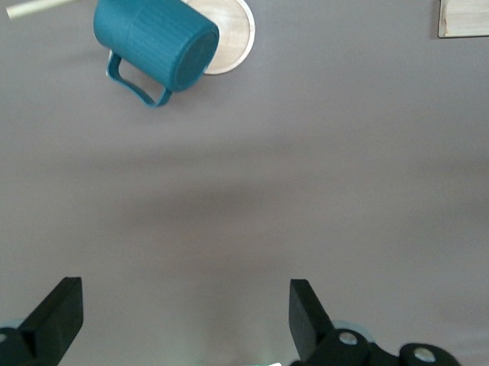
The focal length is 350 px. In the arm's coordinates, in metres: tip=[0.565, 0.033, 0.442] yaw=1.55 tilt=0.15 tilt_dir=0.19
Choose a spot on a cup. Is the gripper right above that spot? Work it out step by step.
Cup: pixel (154, 40)
Where the gripper would land: (195, 128)
Gap right in the image ≈ -0.031 m
Gap up in the image ≈ 0.124 m
Image right, in the arm's axes = (cos(yaw), sin(yaw)) = (cos(1.55), sin(1.55)) = (0.021, 1.000)
Image up, in the arm's axes = (-sin(yaw), cos(yaw)) = (-1.000, 0.021)
Move = gap right · image right + gap up · image up = -0.031 · (0.021, 1.000) + 0.124 · (-1.000, 0.021) = (-0.125, -0.028) m
New position = tip + move = (0.565, 0.033) + (-0.125, -0.028) = (0.440, 0.005) m
Length of the move = √((-0.125)² + (-0.028)²) = 0.128 m
Lined up (within 0.02 m)? 0.128 ≥ 0.02, so no
